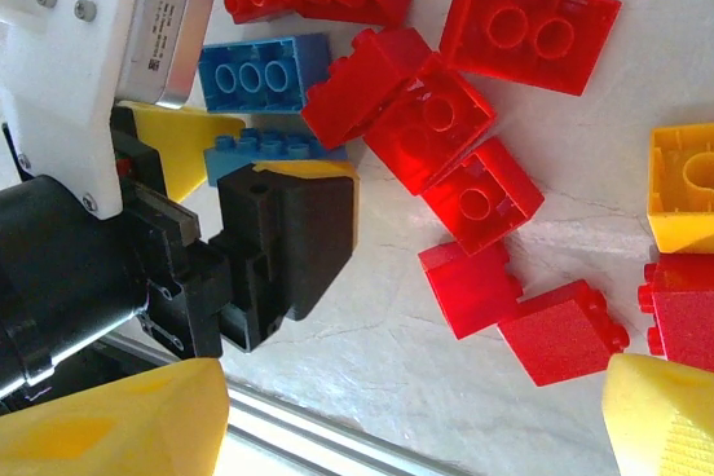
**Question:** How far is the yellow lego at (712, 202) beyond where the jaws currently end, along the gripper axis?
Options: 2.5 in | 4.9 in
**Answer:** 2.5 in

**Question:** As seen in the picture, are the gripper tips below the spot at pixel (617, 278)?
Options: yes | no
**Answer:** yes

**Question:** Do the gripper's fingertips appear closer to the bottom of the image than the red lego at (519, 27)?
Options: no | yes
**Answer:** yes

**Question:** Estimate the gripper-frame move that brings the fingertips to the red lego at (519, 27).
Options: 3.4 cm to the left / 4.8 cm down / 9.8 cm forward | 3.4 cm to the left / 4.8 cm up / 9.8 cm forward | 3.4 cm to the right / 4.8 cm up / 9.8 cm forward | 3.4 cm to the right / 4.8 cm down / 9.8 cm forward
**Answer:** 3.4 cm to the right / 4.8 cm up / 9.8 cm forward

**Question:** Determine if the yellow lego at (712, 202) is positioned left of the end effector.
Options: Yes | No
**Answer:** No

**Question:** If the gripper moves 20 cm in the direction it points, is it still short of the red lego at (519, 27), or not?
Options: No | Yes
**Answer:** No

